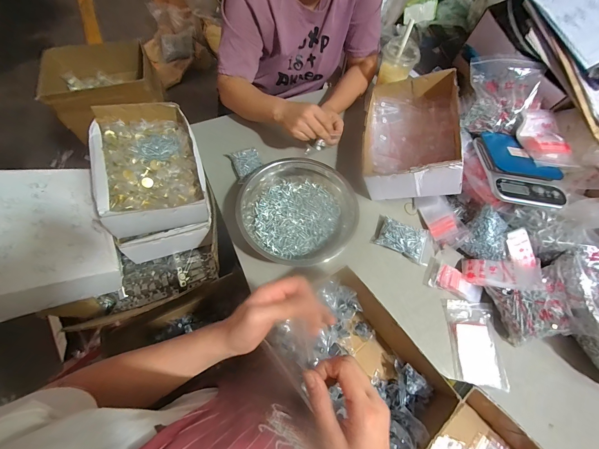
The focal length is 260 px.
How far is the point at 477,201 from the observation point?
1.936 feet

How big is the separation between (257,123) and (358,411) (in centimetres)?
64.2

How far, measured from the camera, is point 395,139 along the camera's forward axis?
2.259ft

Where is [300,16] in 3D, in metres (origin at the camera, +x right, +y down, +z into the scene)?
(0.001, -0.504, 0.636)

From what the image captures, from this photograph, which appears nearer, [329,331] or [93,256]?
[329,331]

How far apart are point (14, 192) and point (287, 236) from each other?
1.771 feet

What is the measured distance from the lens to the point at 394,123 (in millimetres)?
698

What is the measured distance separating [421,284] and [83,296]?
72.0 cm

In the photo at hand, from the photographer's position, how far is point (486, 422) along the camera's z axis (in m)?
0.46

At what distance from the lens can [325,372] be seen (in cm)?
28.6

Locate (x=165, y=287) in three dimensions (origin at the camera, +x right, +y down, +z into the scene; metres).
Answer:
(-0.336, 0.158, 0.657)

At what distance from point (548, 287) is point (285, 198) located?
1.813ft

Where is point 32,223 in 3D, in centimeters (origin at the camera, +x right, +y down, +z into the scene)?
(-51.1, -0.3, 50.4)

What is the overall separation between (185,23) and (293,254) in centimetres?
194.8

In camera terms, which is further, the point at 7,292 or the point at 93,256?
the point at 93,256

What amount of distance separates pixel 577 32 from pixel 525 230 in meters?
0.40

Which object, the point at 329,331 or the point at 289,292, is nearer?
the point at 289,292

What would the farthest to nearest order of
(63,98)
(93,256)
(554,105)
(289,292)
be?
(63,98) > (554,105) > (93,256) > (289,292)

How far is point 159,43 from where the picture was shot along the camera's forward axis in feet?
5.92

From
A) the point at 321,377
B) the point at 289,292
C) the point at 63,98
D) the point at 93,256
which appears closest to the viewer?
the point at 321,377

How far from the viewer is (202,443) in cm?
20.4

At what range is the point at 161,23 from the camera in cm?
179.3

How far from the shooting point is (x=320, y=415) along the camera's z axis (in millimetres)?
265
